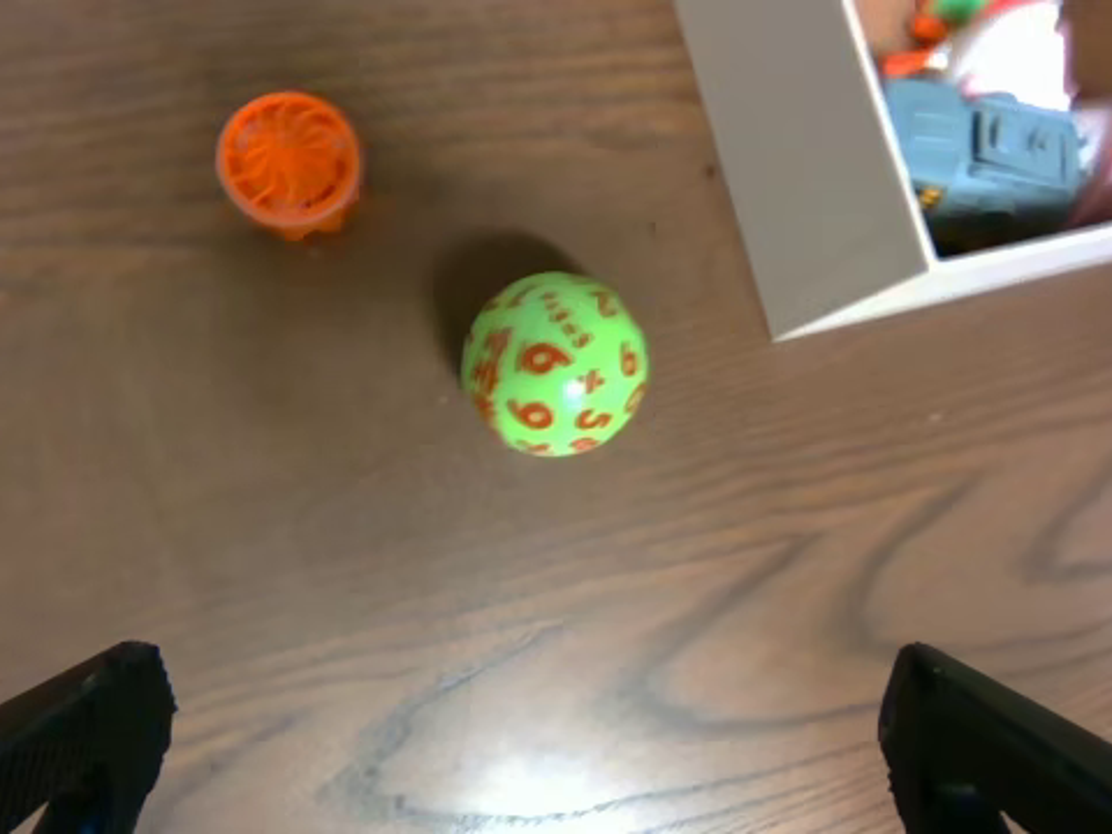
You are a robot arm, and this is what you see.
Q: How wide is the orange blob at column 288, row 154 where the fingers would close on it?
A. 5.5cm
B. 3.4cm
A: A
Q: 3cm: is the glossy lime-green ball at column 557, row 346 wider than that?
A. Yes
B. No
A: A
Q: How far back from the lens is the orange blob at column 288, row 154?
A. 15.3cm
B. 4.5cm
C. 8.3cm
D. 28.3cm
A: D
Q: distance the glossy lime-green ball at column 557, row 346 and the orange blob at column 288, row 154
A. 21.5cm
B. 8.0cm
C. 4.9cm
D. 13.1cm
A: D
